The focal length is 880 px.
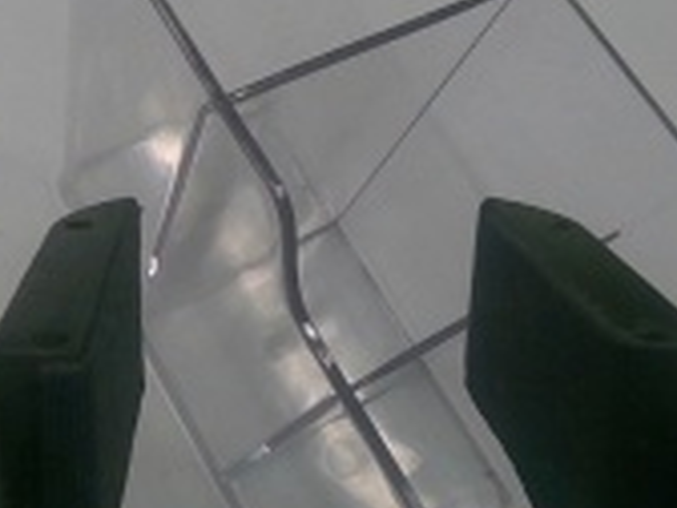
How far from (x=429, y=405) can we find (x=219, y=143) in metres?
0.119

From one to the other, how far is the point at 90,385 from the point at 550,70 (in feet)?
0.362

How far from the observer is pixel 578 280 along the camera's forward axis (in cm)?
8.7

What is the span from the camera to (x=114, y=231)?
8.9 centimetres

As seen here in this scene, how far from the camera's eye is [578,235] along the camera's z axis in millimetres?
96

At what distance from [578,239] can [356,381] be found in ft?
0.405

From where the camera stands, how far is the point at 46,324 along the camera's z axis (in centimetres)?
7.3

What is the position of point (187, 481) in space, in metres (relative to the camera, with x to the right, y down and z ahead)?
(-0.034, 0.050, 0.192)

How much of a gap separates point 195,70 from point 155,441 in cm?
10.6

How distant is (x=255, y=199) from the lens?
115 millimetres

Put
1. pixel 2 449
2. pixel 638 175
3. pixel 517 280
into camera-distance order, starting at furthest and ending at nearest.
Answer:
pixel 638 175 > pixel 517 280 > pixel 2 449

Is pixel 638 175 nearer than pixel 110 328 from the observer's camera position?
No

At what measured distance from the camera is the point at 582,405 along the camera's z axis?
82mm

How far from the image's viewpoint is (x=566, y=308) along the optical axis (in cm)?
8.5

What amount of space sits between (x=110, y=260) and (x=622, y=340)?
46 mm

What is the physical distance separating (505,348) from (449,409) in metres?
0.126

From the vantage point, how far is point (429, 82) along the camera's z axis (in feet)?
0.558

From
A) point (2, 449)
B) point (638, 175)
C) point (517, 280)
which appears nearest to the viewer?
point (2, 449)

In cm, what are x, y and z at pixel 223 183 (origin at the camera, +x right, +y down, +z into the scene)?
(-1.6, -1.0, 12.2)

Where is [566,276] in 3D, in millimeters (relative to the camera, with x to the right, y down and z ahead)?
(21, 2, 88)

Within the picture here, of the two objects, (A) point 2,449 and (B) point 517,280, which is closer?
(A) point 2,449

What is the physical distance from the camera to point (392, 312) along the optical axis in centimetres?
22.3
